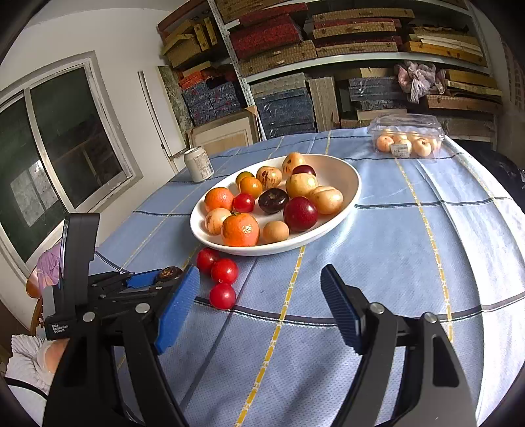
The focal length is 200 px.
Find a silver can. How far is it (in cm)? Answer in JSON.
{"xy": [196, 157], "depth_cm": 49.5}
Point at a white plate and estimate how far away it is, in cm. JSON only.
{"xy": [334, 172], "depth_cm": 31.1}
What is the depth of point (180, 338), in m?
0.172
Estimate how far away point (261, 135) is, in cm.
135.5
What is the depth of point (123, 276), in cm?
20.7
